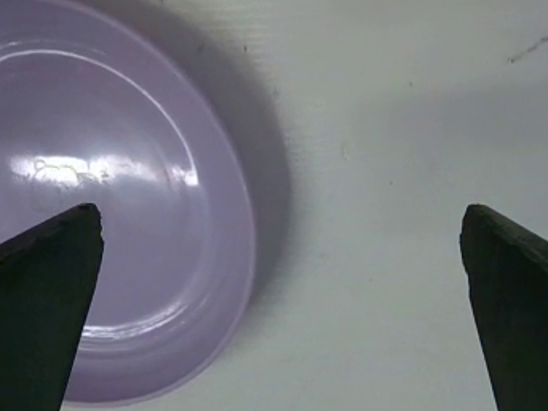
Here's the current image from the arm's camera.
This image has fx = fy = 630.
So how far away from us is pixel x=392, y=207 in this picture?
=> 26.8cm
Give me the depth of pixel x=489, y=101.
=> 23.9cm
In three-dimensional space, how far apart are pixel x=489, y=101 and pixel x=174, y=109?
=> 12.7cm
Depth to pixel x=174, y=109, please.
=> 26.0cm
